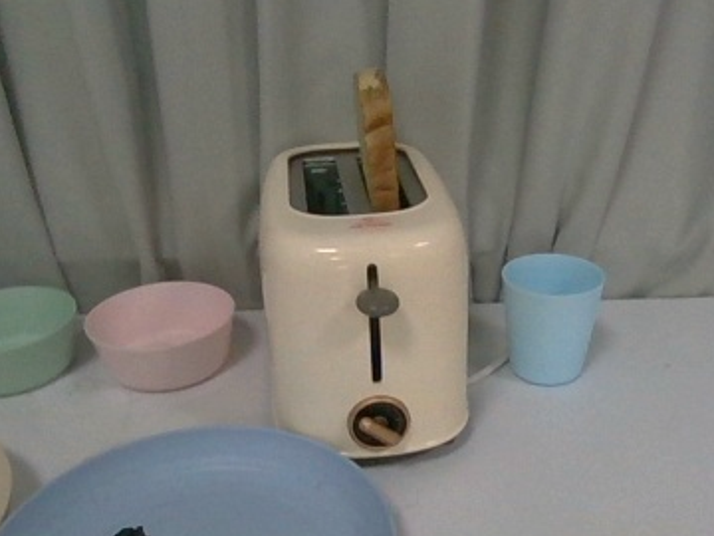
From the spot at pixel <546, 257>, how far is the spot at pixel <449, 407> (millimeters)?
178 millimeters

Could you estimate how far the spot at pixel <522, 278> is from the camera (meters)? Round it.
0.62 meters

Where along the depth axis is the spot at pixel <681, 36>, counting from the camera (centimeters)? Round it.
62 centimeters

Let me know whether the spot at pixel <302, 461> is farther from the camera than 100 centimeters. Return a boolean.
False

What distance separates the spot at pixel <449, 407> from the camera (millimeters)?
508 millimeters

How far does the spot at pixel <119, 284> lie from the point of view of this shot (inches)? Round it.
28 inches

